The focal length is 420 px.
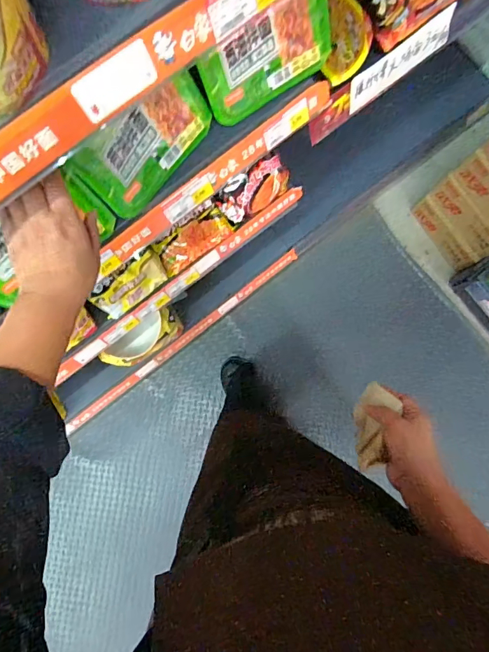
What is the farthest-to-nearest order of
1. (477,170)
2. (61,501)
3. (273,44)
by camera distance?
(61,501)
(477,170)
(273,44)

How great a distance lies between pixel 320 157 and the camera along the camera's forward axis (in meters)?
1.26

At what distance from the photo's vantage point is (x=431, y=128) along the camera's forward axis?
1.33m

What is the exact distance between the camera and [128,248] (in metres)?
0.58

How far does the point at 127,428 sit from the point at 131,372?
0.26 metres

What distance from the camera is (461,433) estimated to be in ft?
6.50

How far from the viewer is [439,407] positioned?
6.337ft

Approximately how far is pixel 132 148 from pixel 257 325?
1037 millimetres

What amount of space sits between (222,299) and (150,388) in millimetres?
381

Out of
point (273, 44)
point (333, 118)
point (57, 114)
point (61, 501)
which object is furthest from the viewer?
point (61, 501)

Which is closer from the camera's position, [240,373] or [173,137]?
[173,137]

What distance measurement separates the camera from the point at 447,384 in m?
1.78

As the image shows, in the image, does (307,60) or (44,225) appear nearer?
(44,225)

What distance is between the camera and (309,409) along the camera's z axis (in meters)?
1.41

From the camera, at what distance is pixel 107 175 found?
497 mm

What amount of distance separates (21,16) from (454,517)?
566 mm

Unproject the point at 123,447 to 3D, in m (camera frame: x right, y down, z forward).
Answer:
(-0.405, 0.405, 1.401)

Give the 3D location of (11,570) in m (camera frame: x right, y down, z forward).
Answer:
(-0.158, 0.166, 0.285)

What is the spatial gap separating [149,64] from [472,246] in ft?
4.18

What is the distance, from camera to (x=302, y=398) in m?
1.43

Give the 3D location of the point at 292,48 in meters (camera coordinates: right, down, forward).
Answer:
(0.061, -0.352, 0.532)

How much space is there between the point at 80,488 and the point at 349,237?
1.24 metres
